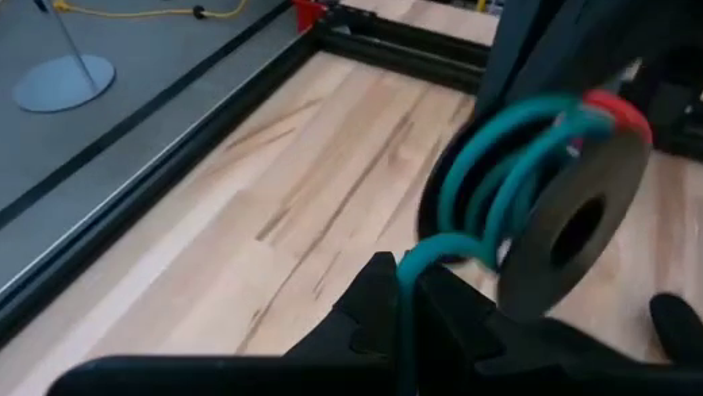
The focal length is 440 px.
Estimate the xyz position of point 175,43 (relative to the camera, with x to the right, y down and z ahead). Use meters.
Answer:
(-0.847, -0.740, 2.085)

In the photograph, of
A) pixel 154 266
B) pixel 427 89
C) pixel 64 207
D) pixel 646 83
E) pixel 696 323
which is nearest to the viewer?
pixel 696 323

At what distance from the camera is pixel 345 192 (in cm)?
38.5

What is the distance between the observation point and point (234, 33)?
2146mm

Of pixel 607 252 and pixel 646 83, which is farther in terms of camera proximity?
pixel 646 83

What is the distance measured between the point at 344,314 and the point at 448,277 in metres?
0.03

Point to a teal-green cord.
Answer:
[492,164]

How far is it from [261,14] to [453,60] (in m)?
2.03

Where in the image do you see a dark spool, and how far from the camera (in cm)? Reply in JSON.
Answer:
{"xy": [575, 231], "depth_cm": 12.7}

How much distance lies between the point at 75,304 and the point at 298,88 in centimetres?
29.8

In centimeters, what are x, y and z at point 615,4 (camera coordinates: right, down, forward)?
(6.7, -4.9, 11.0)

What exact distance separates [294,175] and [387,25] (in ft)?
0.84

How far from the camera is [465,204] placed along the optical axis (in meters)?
0.12

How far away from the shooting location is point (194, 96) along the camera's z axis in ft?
5.92

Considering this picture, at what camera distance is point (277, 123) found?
446mm

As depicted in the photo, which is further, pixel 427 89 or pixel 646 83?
pixel 427 89

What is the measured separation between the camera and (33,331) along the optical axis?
0.30 metres

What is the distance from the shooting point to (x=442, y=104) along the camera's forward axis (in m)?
0.47

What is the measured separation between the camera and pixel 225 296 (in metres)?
0.32
